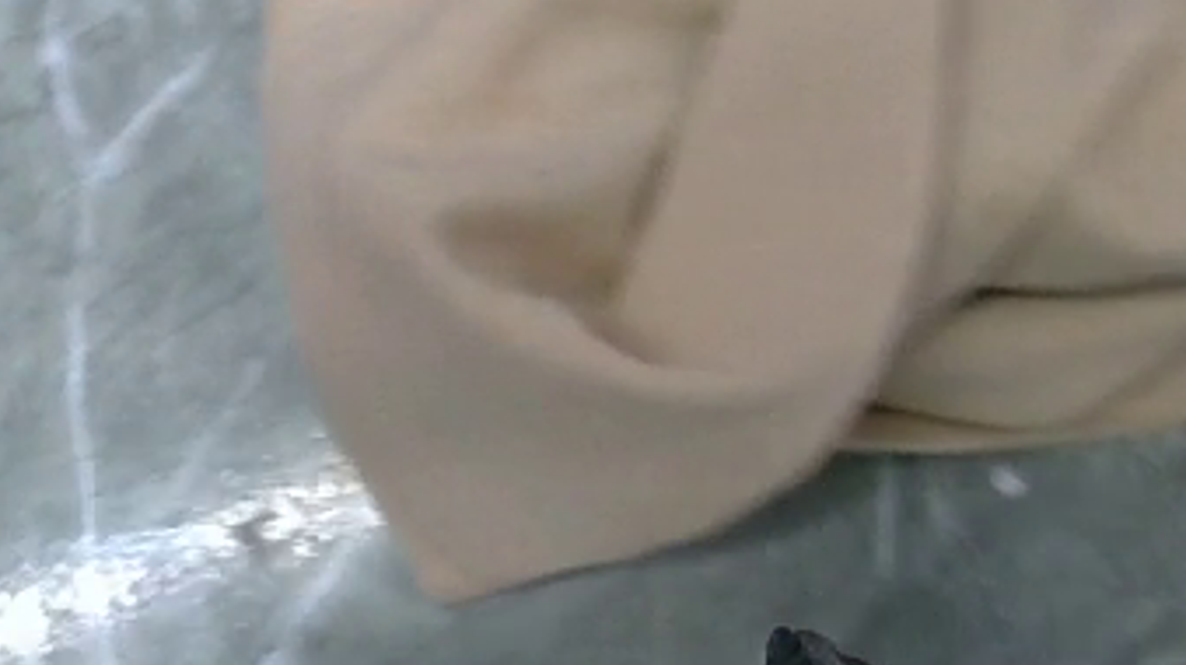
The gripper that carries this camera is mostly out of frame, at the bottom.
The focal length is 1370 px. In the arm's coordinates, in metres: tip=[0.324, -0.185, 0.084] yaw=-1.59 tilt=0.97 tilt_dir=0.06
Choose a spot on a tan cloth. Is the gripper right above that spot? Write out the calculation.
Tan cloth: at (1079, 82)
Spot straight below the gripper: (438, 641)
Gap right in the picture ≈ 0.083 m
Gap up in the picture ≈ 0.071 m
Picture right, in the arm's axes = (cos(yaw), sin(yaw)) = (cos(-1.59), sin(-1.59)) = (-0.019, -1.000)
Picture up, in the arm's axes = (-sin(yaw), cos(yaw)) = (1.000, -0.019)
Move = gap right * picture right + gap up * picture up = 0.083 * (-0.019, -1.000) + 0.071 * (1.000, -0.019) = (0.069, -0.084) m
New position = tip + move = (0.324, -0.185) + (0.069, -0.084) = (0.393, -0.269) m
Length of the move = sqrt(0.069^2 + (-0.084)^2) = 0.109 m
Lined up (within 0.02 m)? 0.109 >= 0.02, so no
